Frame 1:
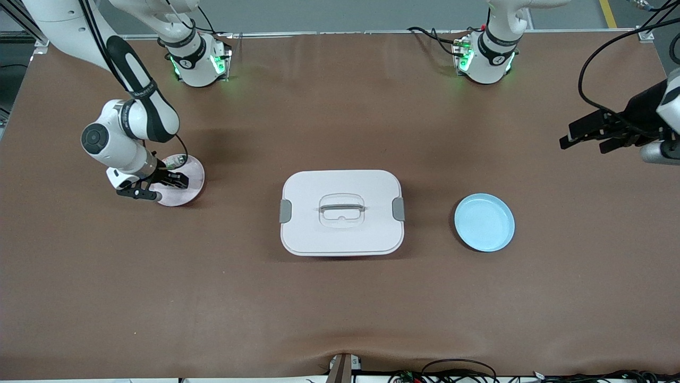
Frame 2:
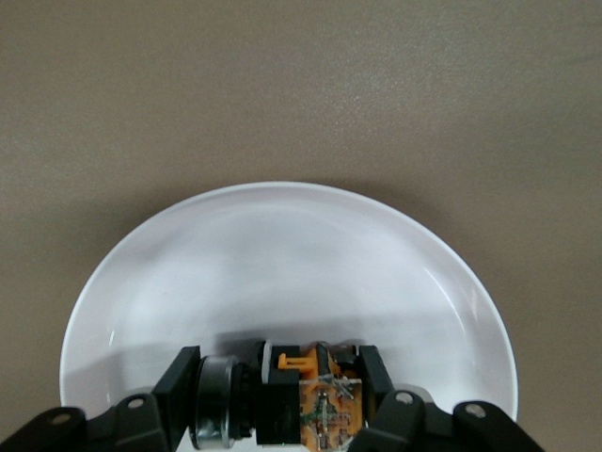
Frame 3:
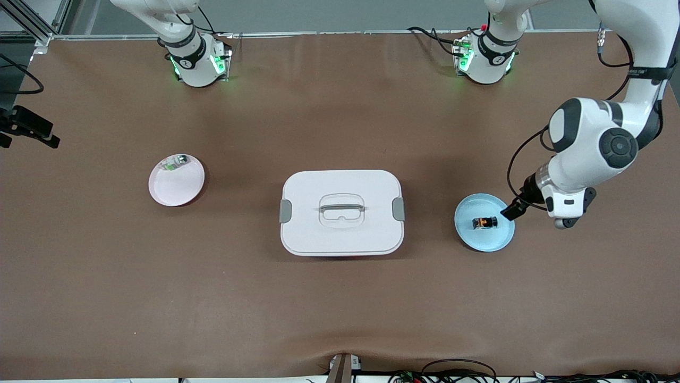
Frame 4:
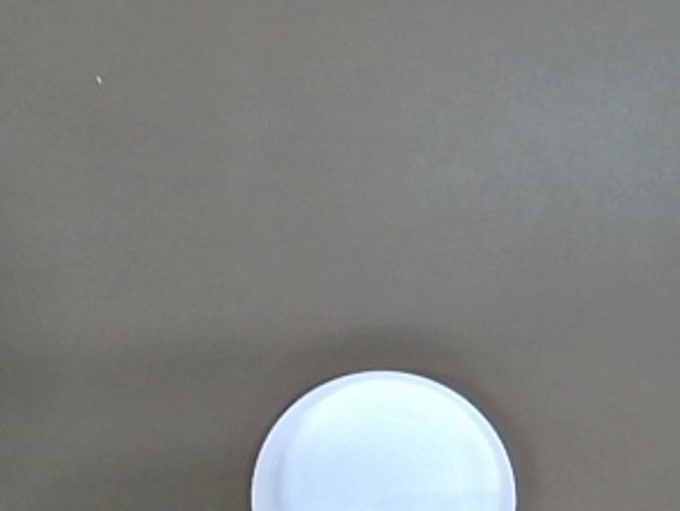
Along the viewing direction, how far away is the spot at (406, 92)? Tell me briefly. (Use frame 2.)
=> Depth: 14.1 centimeters.
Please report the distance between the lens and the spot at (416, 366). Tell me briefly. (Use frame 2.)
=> Approximately 15.7 centimeters.
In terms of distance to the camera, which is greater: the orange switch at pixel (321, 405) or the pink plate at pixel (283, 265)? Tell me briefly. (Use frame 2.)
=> I think the pink plate.
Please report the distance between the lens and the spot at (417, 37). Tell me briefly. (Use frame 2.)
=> It's roughly 13.7 centimeters from the lens.
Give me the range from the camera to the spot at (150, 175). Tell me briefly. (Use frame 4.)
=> Somewhere near 63.4 centimeters.
